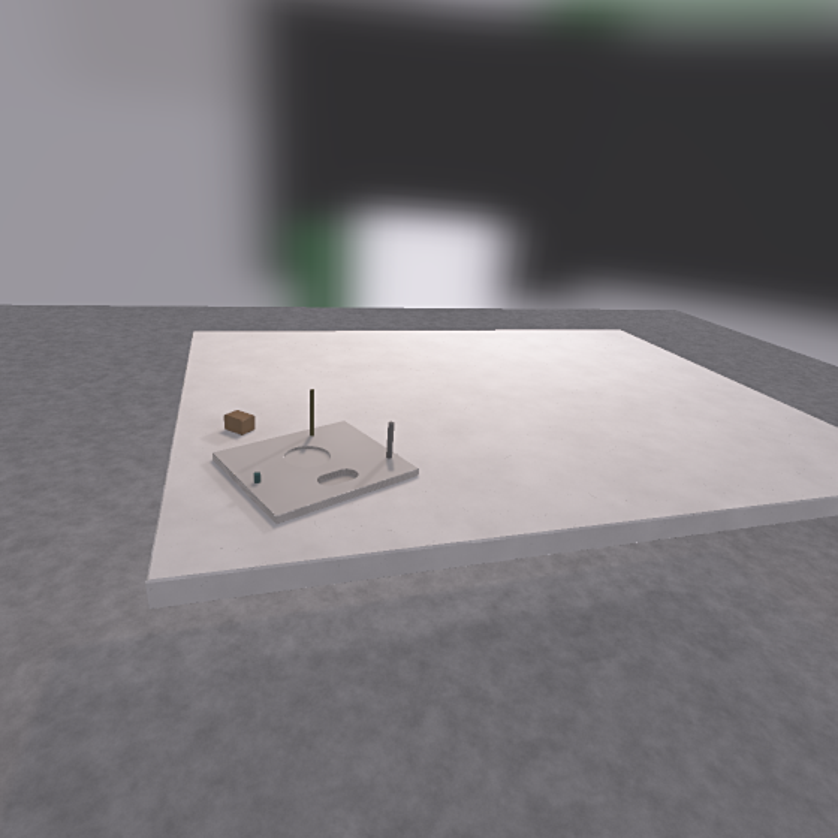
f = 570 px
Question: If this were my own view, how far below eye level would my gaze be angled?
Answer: 24°.

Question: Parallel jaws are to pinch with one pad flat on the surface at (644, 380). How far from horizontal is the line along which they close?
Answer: 90°.

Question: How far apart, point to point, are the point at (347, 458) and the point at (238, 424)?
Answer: 15.3 centimeters.

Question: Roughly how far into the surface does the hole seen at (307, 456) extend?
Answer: 0.4 centimeters.

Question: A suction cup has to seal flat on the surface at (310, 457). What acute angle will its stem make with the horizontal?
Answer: 89°.

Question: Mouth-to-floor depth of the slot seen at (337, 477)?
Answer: 0.7 centimeters.

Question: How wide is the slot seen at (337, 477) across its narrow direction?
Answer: 2.5 centimeters.

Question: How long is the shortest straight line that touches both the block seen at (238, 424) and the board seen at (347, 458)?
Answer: 4.0 centimeters.

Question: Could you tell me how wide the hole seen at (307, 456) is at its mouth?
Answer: 5.3 centimeters.

